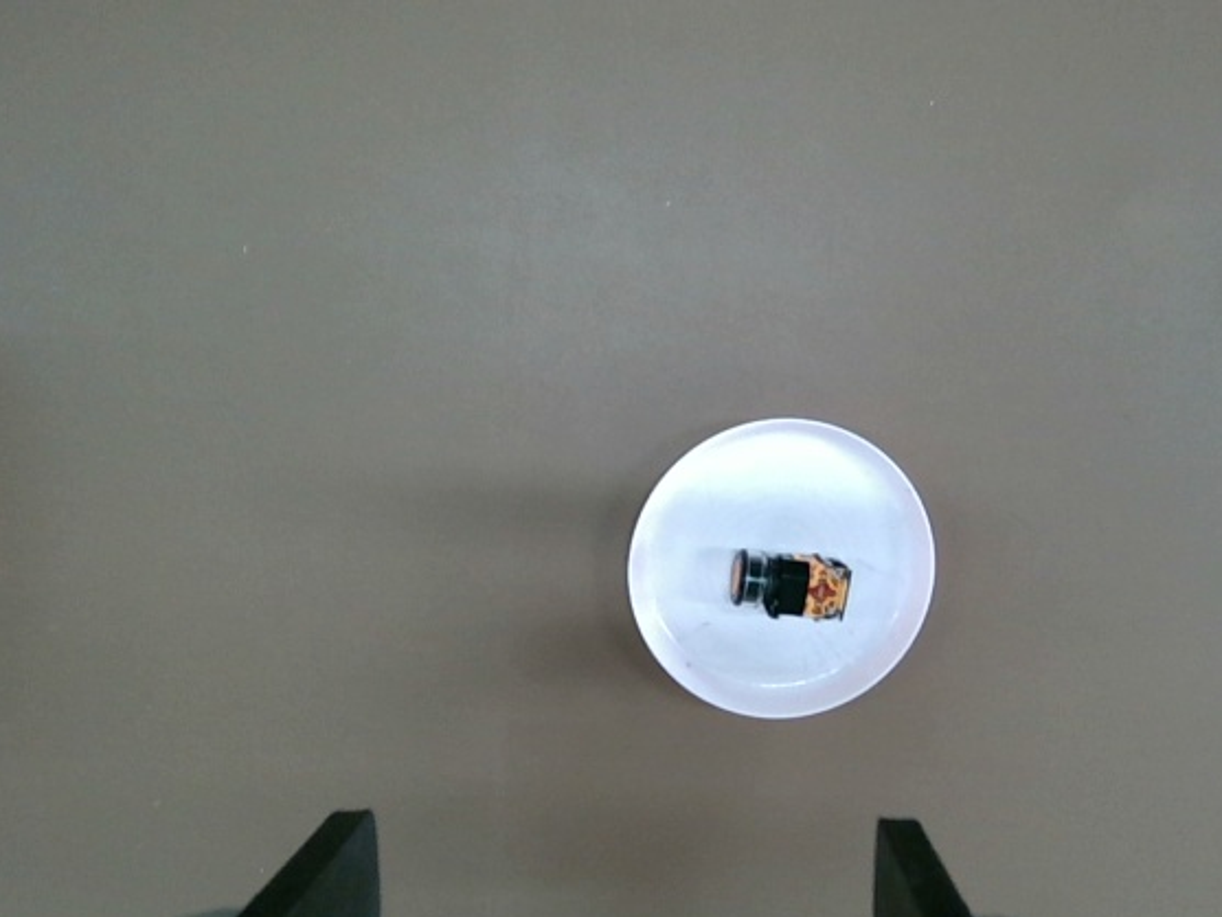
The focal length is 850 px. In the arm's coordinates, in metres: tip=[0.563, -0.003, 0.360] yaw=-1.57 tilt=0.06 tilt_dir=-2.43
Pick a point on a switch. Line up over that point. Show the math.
Switch: pixel (788, 584)
Going straight down, the gripper lands at: (642, 535)
Offset right in the image: about 0.085 m
Offset up in the image: about -0.028 m
Image right, in the arm's axes = (cos(yaw), sin(yaw)) = (cos(-1.57), sin(-1.57)) = (0.001, -1.000)
Image up, in the arm's axes = (-sin(yaw), cos(yaw)) = (1.000, 0.001)
Move = offset right * image right + offset up * image up = 0.085 * (0.001, -1.000) + (-0.028) * (1.000, 0.001) = (-0.028, -0.085) m
Target = tip + move = (0.563, -0.003) + (-0.028, -0.085) = (0.535, -0.088) m
Distance to move = sqrt((-0.028)^2 + (-0.085)^2) = 0.089 m
Lined up to begin with (within 0.02 m)? 0.089 >= 0.02, so no
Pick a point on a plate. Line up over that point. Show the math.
Plate: pixel (707, 661)
Going straight down, the gripper lands at: (642, 535)
Offset right in the image: about 0.039 m
Offset up in the image: about -0.083 m
Image right, in the arm's axes = (cos(yaw), sin(yaw)) = (cos(-1.57), sin(-1.57)) = (0.001, -1.000)
Image up, in the arm's axes = (-sin(yaw), cos(yaw)) = (1.000, 0.001)
Move = offset right * image right + offset up * image up = 0.039 * (0.001, -1.000) + (-0.083) * (1.000, 0.001) = (-0.083, -0.039) m
Target = tip + move = (0.563, -0.003) + (-0.083, -0.039) = (0.480, -0.042) m
Distance to move = sqrt((-0.083)^2 + (-0.039)^2) = 0.092 m
Lined up to begin with (within 0.02 m)? 0.092 >= 0.02, so no
